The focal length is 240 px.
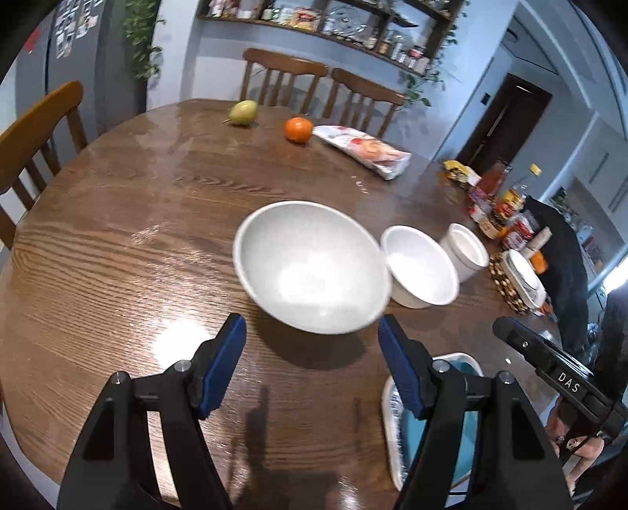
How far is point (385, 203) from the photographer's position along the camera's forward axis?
1.353ft

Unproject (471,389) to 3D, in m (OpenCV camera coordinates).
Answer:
(0.057, 0.049, 0.064)

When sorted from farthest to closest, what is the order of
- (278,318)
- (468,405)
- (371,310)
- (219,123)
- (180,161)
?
(219,123), (180,161), (371,310), (278,318), (468,405)

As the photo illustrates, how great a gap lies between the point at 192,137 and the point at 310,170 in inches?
9.26

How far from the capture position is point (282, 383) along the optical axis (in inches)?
7.04

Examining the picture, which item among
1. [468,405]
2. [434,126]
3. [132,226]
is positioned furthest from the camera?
[434,126]

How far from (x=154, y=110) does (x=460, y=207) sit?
2.734 feet

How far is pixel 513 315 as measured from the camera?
351mm

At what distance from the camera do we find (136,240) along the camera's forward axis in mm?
210

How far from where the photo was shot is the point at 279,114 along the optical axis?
1.806ft

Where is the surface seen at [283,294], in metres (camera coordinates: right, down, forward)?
(-0.031, 0.037, 0.235)

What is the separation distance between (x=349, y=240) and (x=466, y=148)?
3.74 metres

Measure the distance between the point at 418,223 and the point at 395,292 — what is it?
0.21 m

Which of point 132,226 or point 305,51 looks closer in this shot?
point 132,226

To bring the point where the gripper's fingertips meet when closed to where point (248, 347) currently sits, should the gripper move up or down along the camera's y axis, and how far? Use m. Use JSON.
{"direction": "down", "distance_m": 0.044}

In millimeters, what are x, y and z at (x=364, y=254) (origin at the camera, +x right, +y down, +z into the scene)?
(50, -2, 241)

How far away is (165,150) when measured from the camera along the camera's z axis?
0.32 metres

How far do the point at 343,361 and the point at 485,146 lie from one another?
385.9 cm

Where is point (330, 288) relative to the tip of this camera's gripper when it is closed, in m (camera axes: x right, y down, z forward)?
(0.016, -0.001, 0.120)

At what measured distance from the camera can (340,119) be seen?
1.21 m

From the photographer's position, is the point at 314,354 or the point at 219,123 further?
the point at 219,123

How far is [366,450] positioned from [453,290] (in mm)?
199

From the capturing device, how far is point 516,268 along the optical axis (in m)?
0.36

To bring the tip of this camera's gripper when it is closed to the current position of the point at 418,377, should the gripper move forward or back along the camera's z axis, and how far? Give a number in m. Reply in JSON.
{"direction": "back", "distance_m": 0.059}

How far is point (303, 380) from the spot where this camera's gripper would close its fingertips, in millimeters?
91

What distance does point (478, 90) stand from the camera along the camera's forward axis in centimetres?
209.2
